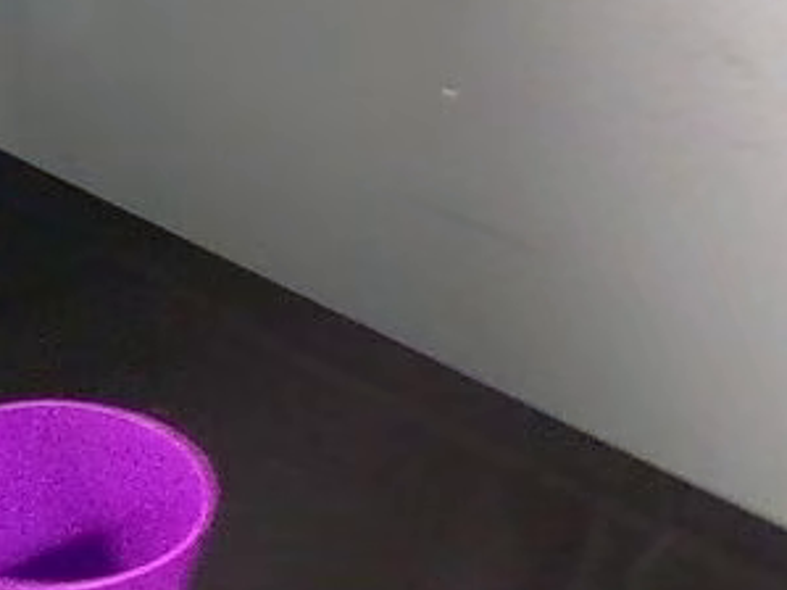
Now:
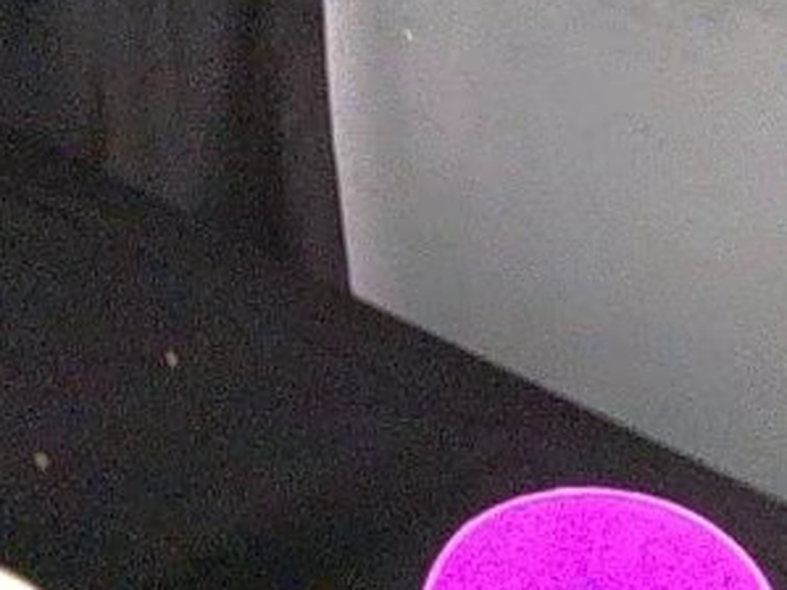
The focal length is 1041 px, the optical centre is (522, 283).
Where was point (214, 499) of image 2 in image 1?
out of view
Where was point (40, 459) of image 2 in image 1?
out of view
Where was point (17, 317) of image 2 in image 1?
out of view
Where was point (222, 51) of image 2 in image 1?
out of view
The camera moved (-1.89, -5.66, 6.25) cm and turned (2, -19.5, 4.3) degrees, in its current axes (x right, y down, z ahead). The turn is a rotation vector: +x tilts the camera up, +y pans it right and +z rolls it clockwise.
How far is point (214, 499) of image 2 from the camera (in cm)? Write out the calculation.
In image 1: out of view, so can't triangulate
Depth by eye ≈ 41.7 cm
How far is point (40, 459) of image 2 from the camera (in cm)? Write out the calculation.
In image 1: out of view, so can't triangulate
Depth by eye ≈ 43.3 cm
